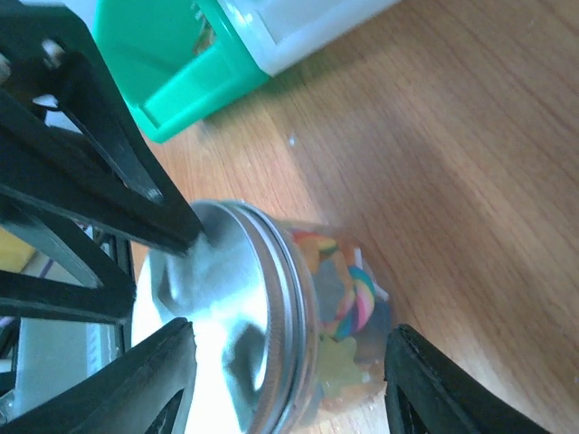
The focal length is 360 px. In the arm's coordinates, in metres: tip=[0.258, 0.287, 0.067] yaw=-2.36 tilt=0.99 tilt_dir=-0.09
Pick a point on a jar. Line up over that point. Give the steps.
Jar: pixel (284, 300)
Going straight down, the gripper lands at: (293, 341)
Gap right in the image ≈ 0.001 m
Gap up in the image ≈ 0.010 m
Image right, in the arm's axes = (cos(yaw), sin(yaw)) = (cos(-2.36), sin(-2.36)) = (-0.710, -0.704)
Image up, in the arm's axes = (-sin(yaw), cos(yaw)) = (0.704, -0.710)
Move = gap right × image right + gap up × image up = 0.001 × (-0.710, -0.704) + 0.010 × (0.704, -0.710) = (0.006, -0.008) m
Target = tip + move = (0.258, 0.287) + (0.006, -0.008) = (0.264, 0.279) m
Distance to move = √(0.006² + (-0.008)²) = 0.010 m
Lined up before the move (within 0.02 m)? 0.010 < 0.02, so yes
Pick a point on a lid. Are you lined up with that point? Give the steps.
Lid: pixel (232, 285)
Going straight down, the gripper lands at: (293, 341)
Gap right in the image ≈ -0.014 m
Gap up in the image ≈ 0.014 m
Image right, in the arm's axes = (cos(yaw), sin(yaw)) = (cos(-2.36), sin(-2.36)) = (-0.710, -0.704)
Image up, in the arm's axes = (-sin(yaw), cos(yaw)) = (0.704, -0.710)
Move = gap right × image right + gap up × image up = -0.014 × (-0.710, -0.704) + 0.014 × (0.704, -0.710) = (0.020, 0.000) m
Target = tip + move = (0.258, 0.287) + (0.020, 0.000) = (0.278, 0.287) m
Distance to move = √(0.020² + 0.000²) = 0.02000 m
Lined up (within 0.02 m)? 0.02000 ≥ 0.02, so no
